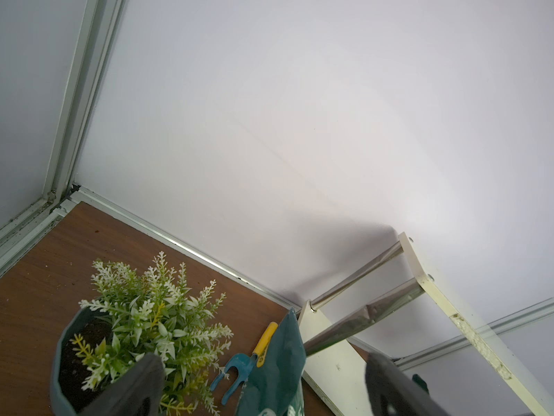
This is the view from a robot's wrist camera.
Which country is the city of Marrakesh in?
Morocco

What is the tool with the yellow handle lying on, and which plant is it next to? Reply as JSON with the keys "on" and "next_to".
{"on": "brown wood-look surface", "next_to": "potted plant with green and whitish leaves"}

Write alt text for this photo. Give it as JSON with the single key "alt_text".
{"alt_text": "A leafy potted plant, a small gardening tool and a pale stand with metal bars on a brown surface against white walls."}

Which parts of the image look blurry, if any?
The dark gripper fingers at the bottom edge are blurry.

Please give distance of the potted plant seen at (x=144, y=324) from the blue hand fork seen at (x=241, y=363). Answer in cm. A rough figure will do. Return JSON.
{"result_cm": 28}

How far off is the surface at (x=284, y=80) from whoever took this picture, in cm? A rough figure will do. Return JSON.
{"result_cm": 37}

